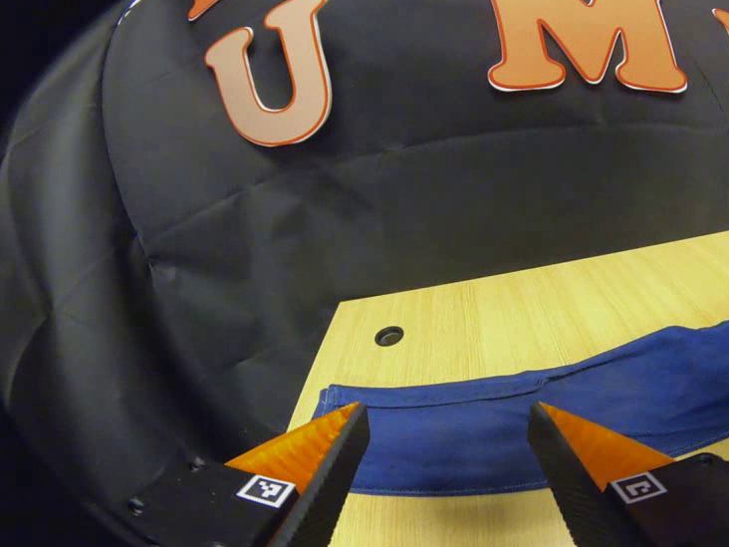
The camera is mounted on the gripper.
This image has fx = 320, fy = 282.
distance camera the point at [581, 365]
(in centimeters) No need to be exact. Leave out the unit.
34
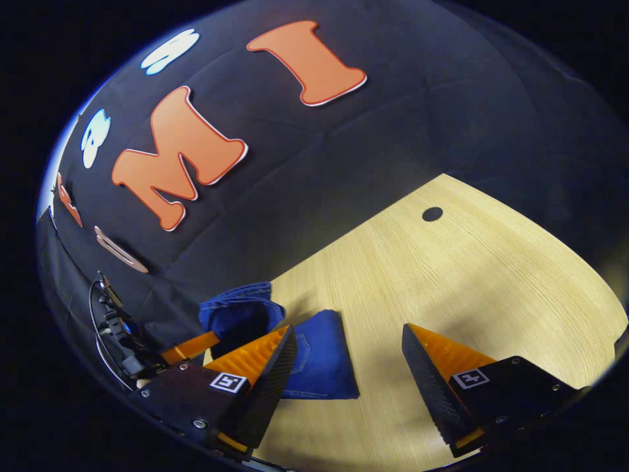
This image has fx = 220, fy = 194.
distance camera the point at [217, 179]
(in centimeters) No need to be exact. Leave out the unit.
47
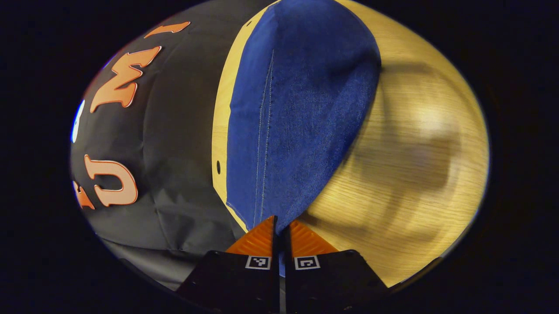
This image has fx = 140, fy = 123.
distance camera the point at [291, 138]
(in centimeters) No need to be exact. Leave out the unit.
14
